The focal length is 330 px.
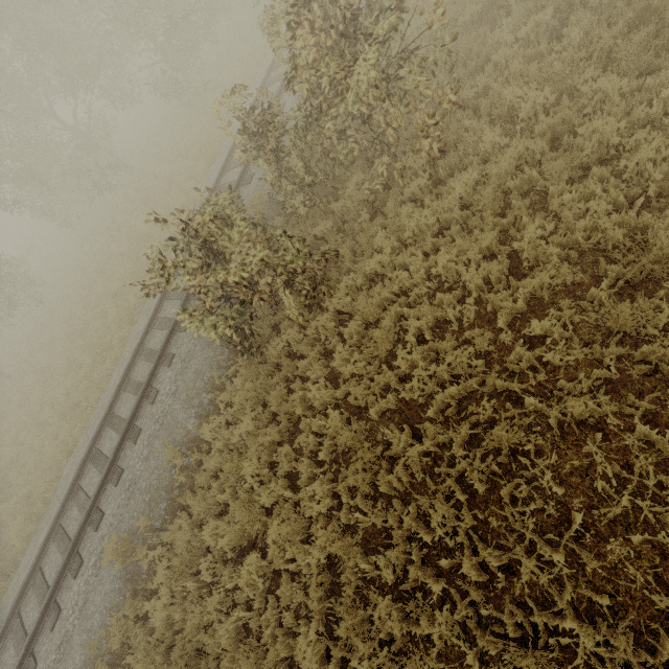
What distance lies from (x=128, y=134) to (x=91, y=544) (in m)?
30.1

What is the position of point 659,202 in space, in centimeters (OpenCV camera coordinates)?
(459, -187, 473)

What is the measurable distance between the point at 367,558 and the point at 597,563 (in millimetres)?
2881

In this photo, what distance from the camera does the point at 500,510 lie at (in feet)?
14.4

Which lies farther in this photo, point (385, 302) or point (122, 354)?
point (122, 354)

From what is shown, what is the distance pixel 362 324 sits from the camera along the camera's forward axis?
6.76 m

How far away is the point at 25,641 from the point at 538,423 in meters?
11.7

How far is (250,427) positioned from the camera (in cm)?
678

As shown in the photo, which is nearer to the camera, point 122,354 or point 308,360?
point 308,360

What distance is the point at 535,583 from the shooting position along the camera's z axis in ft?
12.9

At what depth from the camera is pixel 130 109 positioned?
1303 inches

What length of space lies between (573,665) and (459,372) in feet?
10.9

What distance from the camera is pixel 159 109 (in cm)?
2483

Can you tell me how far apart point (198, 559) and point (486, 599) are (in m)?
5.27

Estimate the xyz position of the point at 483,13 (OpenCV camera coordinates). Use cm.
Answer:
(351, -758, 789)

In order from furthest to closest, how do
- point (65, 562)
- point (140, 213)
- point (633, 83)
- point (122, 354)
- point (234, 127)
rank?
1. point (140, 213)
2. point (234, 127)
3. point (122, 354)
4. point (65, 562)
5. point (633, 83)

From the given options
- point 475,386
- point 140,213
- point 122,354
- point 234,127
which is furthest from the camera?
point 140,213

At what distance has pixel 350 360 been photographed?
6.03 m

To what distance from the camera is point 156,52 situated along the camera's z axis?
17.3 meters

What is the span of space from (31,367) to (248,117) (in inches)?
692

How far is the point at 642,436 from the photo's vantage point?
3816 millimetres

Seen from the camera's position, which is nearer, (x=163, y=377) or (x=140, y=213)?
(x=163, y=377)
